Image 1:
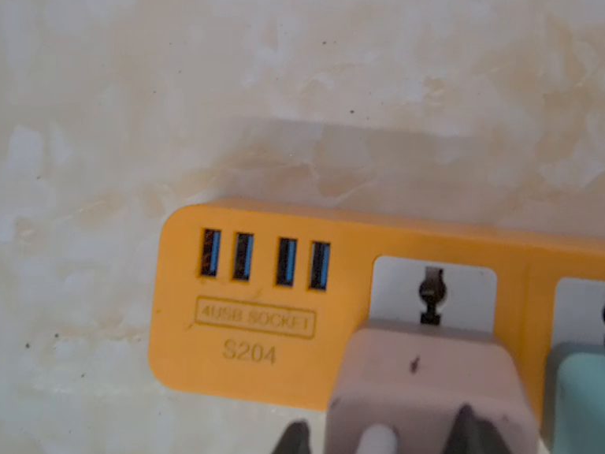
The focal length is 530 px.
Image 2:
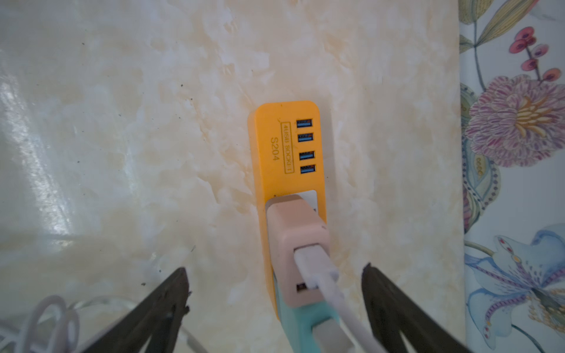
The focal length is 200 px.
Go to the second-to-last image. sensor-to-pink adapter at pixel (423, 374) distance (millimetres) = 111
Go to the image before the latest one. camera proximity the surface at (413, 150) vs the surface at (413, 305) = surface at (413, 305)
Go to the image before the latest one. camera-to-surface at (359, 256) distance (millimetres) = 143
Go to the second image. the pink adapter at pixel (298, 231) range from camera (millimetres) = 100
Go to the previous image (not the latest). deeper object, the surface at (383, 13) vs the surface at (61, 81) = surface at (61, 81)
